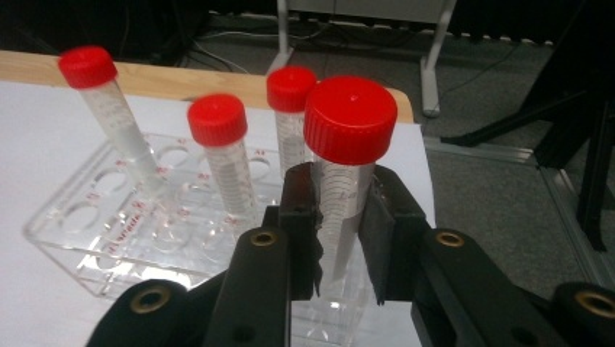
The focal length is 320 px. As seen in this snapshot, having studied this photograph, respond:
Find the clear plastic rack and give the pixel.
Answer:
(95, 231)

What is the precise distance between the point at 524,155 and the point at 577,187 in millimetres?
195

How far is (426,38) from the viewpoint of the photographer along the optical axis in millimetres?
1843

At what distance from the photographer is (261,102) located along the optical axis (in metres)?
0.369

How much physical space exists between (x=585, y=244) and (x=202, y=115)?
124.6 cm

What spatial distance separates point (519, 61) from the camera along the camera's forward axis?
1723mm

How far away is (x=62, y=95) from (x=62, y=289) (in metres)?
0.241

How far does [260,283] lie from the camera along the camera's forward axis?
56 mm

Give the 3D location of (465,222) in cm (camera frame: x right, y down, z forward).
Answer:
(50.4, 16.2, 100.3)

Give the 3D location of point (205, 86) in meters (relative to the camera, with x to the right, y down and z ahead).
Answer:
(-0.127, -0.109, 0.393)

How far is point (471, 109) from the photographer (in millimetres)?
1399

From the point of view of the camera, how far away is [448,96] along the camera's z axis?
147.0 cm

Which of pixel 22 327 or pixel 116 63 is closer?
pixel 22 327

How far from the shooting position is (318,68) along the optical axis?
1.602 meters

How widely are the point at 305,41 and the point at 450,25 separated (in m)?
0.854

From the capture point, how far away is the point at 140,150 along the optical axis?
176 millimetres

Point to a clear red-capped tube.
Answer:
(350,124)

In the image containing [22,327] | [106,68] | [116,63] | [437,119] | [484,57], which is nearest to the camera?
[106,68]

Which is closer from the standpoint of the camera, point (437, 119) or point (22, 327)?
point (22, 327)
